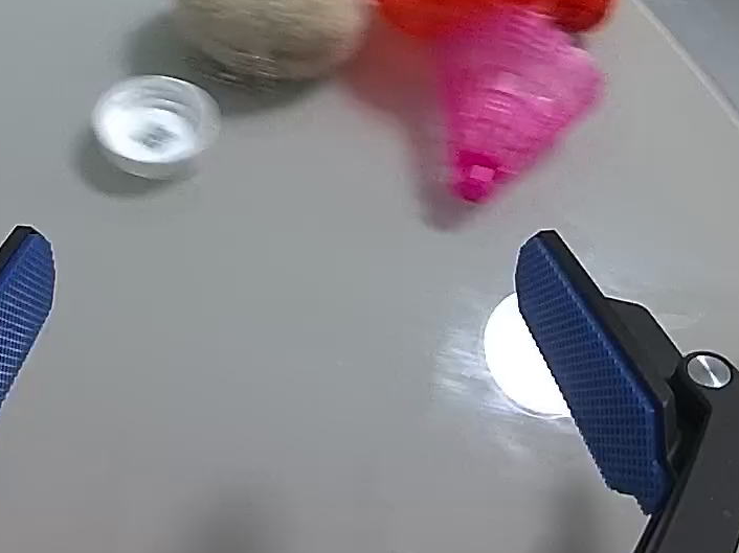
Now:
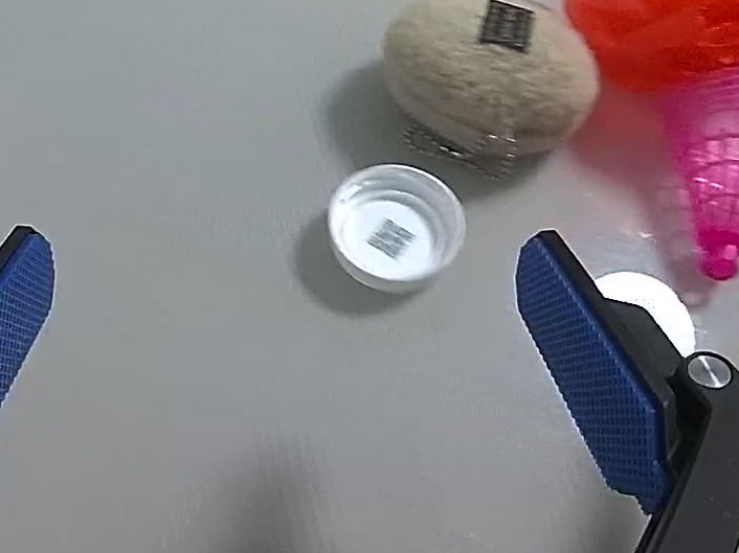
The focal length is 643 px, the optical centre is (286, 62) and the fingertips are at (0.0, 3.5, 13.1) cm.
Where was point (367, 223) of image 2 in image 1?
[135, 122]
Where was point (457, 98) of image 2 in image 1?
[217, 21]
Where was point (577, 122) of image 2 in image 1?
[340, 52]
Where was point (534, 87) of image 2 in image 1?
[286, 13]
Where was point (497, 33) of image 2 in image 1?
out of view
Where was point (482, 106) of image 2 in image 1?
[236, 27]
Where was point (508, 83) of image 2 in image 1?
[260, 8]
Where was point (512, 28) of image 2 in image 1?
out of view
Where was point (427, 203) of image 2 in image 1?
[189, 109]
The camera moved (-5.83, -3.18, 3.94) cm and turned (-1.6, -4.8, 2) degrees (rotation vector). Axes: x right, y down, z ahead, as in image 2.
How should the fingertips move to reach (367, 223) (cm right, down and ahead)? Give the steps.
In image 1: (135, 122)
Lens distortion: small
Corrected for the turn = (135, 122) rotated by (1.6, 4.8, -2) degrees = (193, 107)
Parallax in x = 193 - 367 = -174 px
Pixels from centre = 193 - 286 = -93 px
Depth = (focal length × move right - pixels from centre × move ahead) / parallax = (643 × (-5.83) - (-93) × 3.94) / (-174) = (-3748.69 - (-366.42)) / (-174) = -3382.27 / (-174) = 19.4 cm
Right of the camera ≈ 2.5 cm
Down from the camera ≈ 5.0 cm
From the fingertips = (right, down, depth) - fingertips = (2.5, 5.0, 19.4) - (0.0, 3.5, 13.1) = (2.5, 1.5, 6.3) cm
Is that point where the fingertips would close? no
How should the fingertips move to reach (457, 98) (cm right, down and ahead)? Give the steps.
In image 1: (217, 21)
Lens distortion: small
Corrected for the turn = (217, 21) rotated by (1.6, 4.8, -2) degrees = (269, 5)
Parallax in x = 269 - 457 = -188 px
Pixels from centre = 269 - 286 = -17 px
Depth = (focal length × move right - pixels from centre × move ahead) / parallax = (643 × (-5.83) - (-17) × 3.94) / (-188) = (-3748.69 - (-66.98)) / (-188) = -3681.71 / (-188) = 19.6 cm
Right of the camera ≈ 5.4 cm
Down from the camera ≈ 1.1 cm
From the fingertips = (right, down, depth) - fingertips = (5.4, 1.1, 19.6) - (0.0, 3.5, 13.1) = (5.4, -2.4, 6.5) cm
Is that point where the fingertips would close? no
